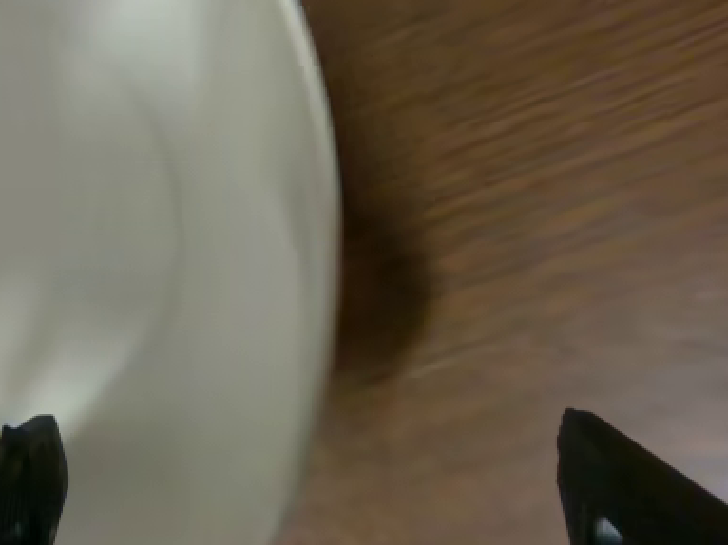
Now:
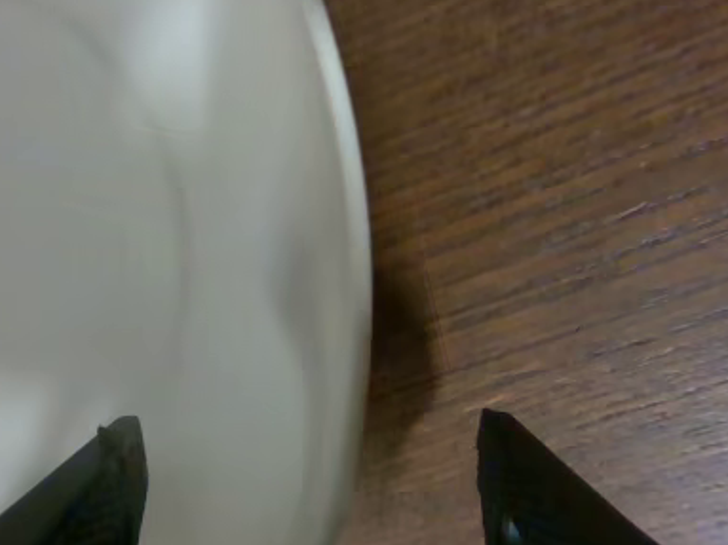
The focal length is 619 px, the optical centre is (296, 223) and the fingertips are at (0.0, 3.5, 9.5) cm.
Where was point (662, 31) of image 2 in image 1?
[581, 64]
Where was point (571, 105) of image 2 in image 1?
[510, 118]
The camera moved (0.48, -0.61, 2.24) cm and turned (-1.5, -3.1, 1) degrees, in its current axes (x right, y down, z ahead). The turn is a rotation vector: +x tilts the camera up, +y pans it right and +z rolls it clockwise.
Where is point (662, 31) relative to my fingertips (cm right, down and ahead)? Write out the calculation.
Match in image 1: (581, 64)
Lens distortion: small
Without the rotation = (581, 64) rotated by (1.5, 3.1, -1) degrees = (622, 37)
Shift in x = 622 − 662 = -40 px
Pixels from centre = 622 − 296 = 326 px
Depth = (focal length × move right − pixels from centre × move ahead) / shift = (619 × 0.48 − 326 × 2.24) / (-40) = (297.12 − 730.24) / (-40) = -433.12 / (-40) = 10.8 cm
Right of the camera = (x − centre x) × depth / focal length = (662 − 296) × 10.8 / 619 = 6.4 cm
Down from the camera = (y − centre y) × depth / focal length = (31 − 223) × 10.8 / 619 = -3.3 cm
Offset = (right, down, depth) − fingertips = (6.4, -3.3, 10.8) − (0.0, 3.5, 9.5) = (6.4, -6.8, 1.3) cm
If I closed now, would that point be between the fingertips? no
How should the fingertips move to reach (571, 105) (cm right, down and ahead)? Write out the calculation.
Match in image 1: (510, 118)
Lens distortion: small
Without the rotation = (510, 118) rotated by (1.5, 3.1, -1) degrees = (547, 95)
Shift in x = 547 − 571 = -24 px
Pixels from centre = 547 − 296 = 251 px
Depth = (focal length × move right − pixels from centre × move ahead) / shift = (619 × 0.48 − 251 × 2.24) / (-24) = (297.12 − 562.24) / (-24) = -265.12 / (-24) = 11.0 cm
Right of the camera = (x − centre x) × depth / focal length = (571 − 296) × 11.0 / 619 = 4.9 cm
Down from the camera = (y − centre y) × depth / focal length = (105 − 223) × 11.0 / 619 = -2.1 cm
Offset = (right, down, depth) − fingertips = (4.9, -2.1, 11.0) − (0.0, 3.5, 9.5) = (4.9, -5.6, 1.5) cm
If I closed now, would that point be between the fingertips? no
